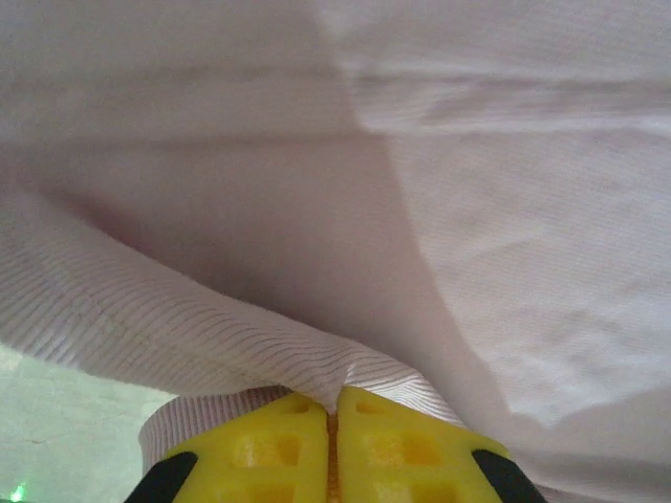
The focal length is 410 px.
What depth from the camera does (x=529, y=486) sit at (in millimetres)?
55

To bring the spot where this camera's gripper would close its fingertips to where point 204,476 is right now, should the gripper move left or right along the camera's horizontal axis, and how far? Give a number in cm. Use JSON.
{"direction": "left", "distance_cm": 1.8}

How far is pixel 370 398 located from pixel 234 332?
0.037m

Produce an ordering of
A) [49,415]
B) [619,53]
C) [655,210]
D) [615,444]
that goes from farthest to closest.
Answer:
[615,444] → [49,415] → [655,210] → [619,53]

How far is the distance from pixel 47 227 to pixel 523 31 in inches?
4.90

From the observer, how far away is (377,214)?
0.118 meters

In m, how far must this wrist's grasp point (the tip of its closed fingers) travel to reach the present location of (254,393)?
0.022

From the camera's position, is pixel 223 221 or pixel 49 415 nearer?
pixel 223 221

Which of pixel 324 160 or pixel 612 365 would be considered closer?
pixel 324 160

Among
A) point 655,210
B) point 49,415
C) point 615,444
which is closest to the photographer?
point 655,210

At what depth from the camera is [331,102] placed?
0.327ft

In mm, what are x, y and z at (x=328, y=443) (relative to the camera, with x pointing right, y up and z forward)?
(0, -34, 72)

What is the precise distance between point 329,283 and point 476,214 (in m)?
0.049

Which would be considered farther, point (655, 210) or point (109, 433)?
point (109, 433)

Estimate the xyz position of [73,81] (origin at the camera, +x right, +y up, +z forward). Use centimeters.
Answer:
(-5.9, 4.0, 9.4)

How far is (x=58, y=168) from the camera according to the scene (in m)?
0.105

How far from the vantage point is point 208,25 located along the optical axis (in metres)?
0.089

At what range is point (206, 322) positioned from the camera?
0.325 feet

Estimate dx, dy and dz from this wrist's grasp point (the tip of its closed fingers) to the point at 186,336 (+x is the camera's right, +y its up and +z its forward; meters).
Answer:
(-0.034, 0.015, 0.004)

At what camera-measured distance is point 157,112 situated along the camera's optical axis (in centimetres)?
9.9

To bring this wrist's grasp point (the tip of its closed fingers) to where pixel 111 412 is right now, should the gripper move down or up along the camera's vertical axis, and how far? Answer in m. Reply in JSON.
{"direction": "down", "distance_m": 0.029}

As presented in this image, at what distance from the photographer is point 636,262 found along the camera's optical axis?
0.133m

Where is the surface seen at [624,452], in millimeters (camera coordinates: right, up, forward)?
(146, -99, 202)

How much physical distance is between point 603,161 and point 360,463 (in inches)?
4.11

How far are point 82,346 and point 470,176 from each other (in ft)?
0.348

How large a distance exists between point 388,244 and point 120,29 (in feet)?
0.282

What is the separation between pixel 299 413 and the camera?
3.02 inches
